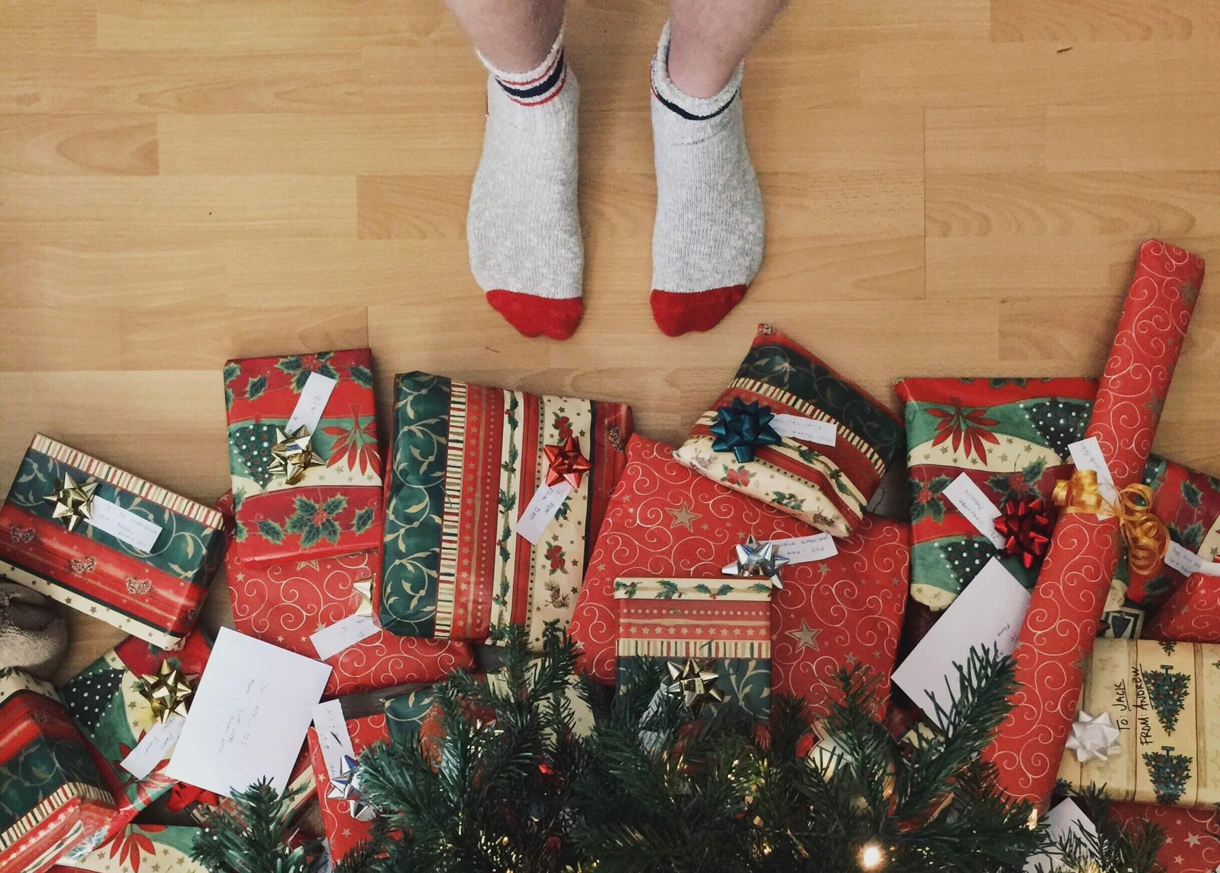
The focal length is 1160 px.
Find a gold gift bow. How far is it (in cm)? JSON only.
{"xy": [1125, 511], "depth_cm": 96.2}
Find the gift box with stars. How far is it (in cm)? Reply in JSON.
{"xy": [712, 540], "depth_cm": 97.2}
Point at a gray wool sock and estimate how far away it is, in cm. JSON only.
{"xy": [701, 204], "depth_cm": 101.3}
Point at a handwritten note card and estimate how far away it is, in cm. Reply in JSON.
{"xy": [248, 715], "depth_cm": 98.9}
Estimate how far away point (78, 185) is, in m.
1.075
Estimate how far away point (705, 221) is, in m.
1.021
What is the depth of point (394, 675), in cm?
99.3
